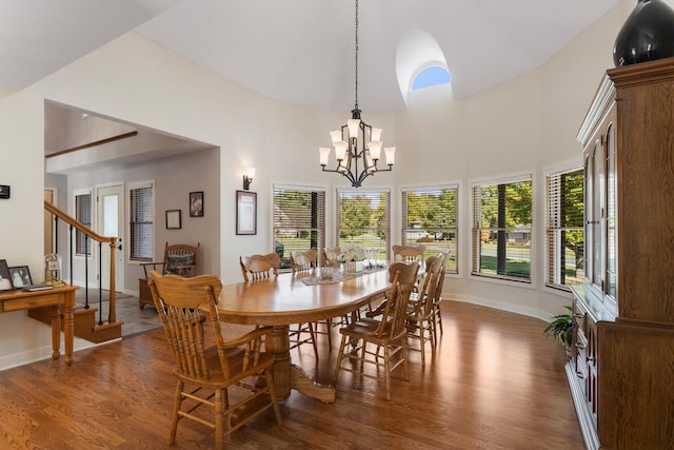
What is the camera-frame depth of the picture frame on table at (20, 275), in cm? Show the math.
Edges: (18, 266), (23, 287)
Physical size across the line of sight ≈ 19.9 cm
Size in the image = √((23 − 18)² + (287 − 266)²) = 22 px
Focal length ≈ 360 px
Distance = focal length × physical size / size in the image = 360 × 19.9 / 22 = 325.6 cm
